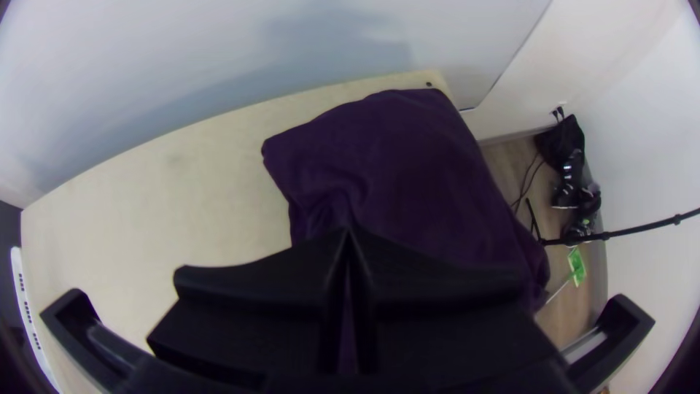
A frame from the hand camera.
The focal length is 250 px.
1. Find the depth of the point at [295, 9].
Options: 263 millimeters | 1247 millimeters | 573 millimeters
263 millimeters
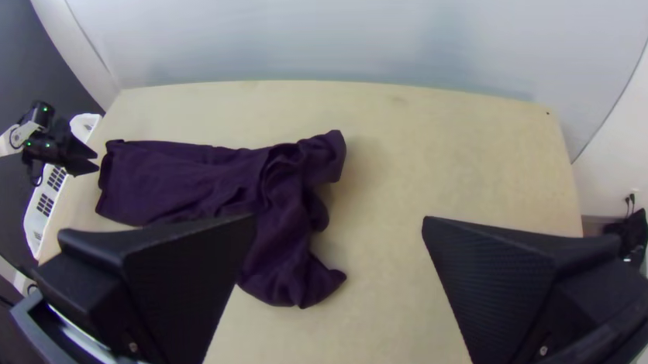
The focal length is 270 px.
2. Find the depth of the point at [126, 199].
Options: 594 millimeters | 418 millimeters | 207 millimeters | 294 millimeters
418 millimeters
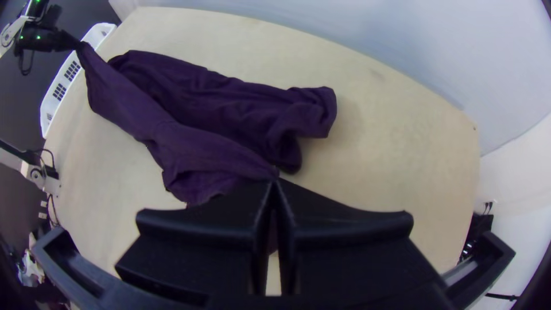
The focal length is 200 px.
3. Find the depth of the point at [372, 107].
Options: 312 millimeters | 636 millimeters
312 millimeters
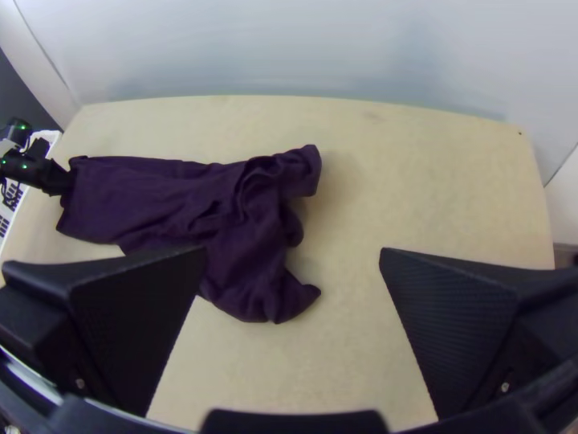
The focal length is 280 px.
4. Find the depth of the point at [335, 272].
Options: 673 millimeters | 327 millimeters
327 millimeters
